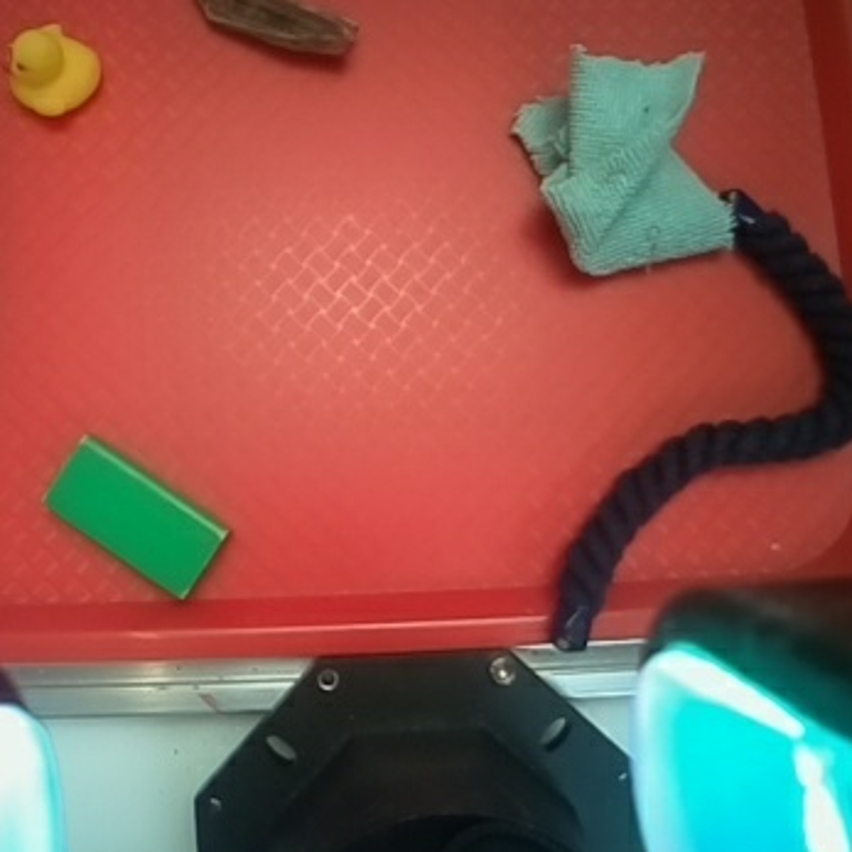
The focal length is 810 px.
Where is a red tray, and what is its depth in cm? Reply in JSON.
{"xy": [342, 585], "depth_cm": 29.7}
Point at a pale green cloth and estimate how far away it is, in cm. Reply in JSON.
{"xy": [622, 165], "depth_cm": 28.8}
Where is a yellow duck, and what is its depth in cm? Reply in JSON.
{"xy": [52, 69], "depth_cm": 29.6}
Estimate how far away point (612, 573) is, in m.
0.289
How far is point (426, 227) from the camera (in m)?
0.308
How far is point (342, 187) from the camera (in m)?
0.309
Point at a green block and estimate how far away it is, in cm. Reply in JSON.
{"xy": [138, 514], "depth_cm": 28.9}
